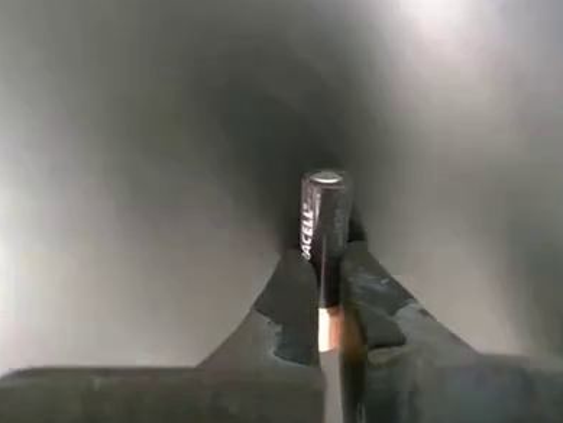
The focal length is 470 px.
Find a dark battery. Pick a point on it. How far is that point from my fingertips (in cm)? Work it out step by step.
Where the fingertips would meet: pixel (298, 271), depth: about 10.9 cm
Dark battery: pixel (327, 183), depth: about 10.7 cm
Forward = object depth - fingertip depth = 10.7 - 10.9 = -0.2 cm
Right of the fingertips: about 0.6 cm
Down from the fingertips: about -2.0 cm
Distance = sqrt(forward^2 + right^2 + down^2) = sqrt((-0.2)^2 + 0.6^2 + (-2.0)^2) = 2.1 cm
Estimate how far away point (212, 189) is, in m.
0.12
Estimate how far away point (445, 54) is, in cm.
10.4
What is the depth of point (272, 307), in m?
0.08
